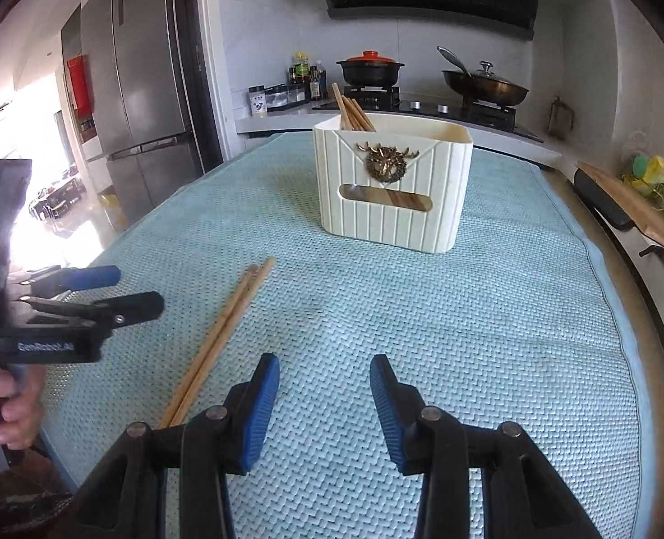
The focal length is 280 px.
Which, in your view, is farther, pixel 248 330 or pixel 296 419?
pixel 248 330

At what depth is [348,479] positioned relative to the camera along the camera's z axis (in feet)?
0.43

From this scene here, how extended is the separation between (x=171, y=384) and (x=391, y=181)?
0.872ft

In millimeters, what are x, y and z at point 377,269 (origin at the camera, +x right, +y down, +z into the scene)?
(45, 0, 272)

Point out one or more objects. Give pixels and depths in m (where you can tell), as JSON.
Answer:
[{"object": "fridge", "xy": [148, 87], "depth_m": 0.746}, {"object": "cutting board", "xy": [635, 204]}]

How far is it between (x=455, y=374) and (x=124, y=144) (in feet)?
5.07

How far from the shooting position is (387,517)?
109 millimetres

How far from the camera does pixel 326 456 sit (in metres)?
0.14

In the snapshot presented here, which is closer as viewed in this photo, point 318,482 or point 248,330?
point 318,482

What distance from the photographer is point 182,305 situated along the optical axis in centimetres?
25.1

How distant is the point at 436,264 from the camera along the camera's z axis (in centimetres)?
27.6

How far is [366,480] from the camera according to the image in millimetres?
129

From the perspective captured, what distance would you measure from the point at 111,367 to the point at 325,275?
23.4cm

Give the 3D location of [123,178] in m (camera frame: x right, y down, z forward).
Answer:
(-1.136, -0.525, 1.151)

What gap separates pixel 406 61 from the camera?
0.96 m

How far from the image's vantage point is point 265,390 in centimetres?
9.4

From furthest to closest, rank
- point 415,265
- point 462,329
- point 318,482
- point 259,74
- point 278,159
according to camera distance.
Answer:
point 259,74 → point 278,159 → point 415,265 → point 462,329 → point 318,482

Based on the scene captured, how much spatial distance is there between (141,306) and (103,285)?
10.0cm
